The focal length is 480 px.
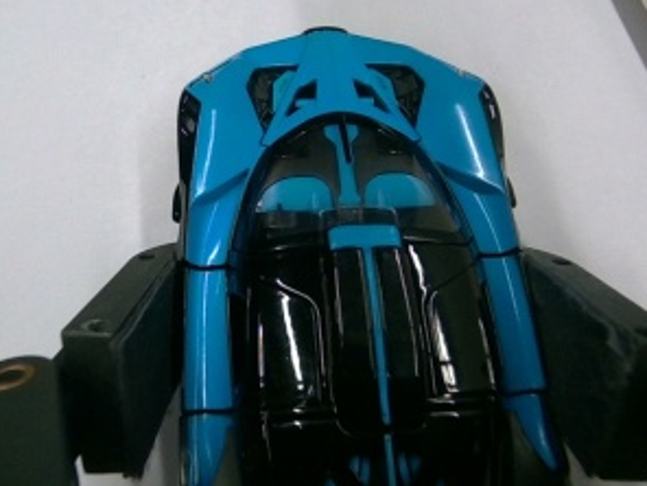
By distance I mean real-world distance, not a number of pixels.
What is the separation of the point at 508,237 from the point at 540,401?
1.01 inches

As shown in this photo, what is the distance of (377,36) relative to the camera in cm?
13.6

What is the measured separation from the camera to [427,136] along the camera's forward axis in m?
0.10

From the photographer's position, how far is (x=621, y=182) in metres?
0.12

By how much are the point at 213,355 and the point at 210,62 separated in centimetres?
9.1

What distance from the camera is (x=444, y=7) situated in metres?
0.14

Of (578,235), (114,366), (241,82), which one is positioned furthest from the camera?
(578,235)

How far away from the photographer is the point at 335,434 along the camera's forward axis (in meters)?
0.06

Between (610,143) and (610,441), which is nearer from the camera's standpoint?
(610,441)

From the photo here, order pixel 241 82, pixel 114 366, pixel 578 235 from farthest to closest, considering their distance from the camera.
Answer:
pixel 578 235 > pixel 241 82 > pixel 114 366

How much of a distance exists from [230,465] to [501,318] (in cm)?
4.6

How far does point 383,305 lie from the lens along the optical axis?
2.55 inches

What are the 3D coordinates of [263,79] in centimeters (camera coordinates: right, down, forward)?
(-1.2, -3.1, 9.0)

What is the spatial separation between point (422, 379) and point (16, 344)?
8.8 centimetres

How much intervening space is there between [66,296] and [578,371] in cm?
10.1

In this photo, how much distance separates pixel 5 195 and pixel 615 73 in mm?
166

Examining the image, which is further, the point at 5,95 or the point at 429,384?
the point at 5,95

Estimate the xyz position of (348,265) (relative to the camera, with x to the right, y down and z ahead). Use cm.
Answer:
(0.3, 0.3, 6.6)

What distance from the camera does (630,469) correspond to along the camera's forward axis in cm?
6.9

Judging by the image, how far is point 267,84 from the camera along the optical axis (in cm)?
9.0

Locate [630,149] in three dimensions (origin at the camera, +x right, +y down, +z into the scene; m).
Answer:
(0.080, -0.024, 0.128)

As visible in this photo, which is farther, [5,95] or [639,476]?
[5,95]

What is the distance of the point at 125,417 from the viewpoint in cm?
6.3
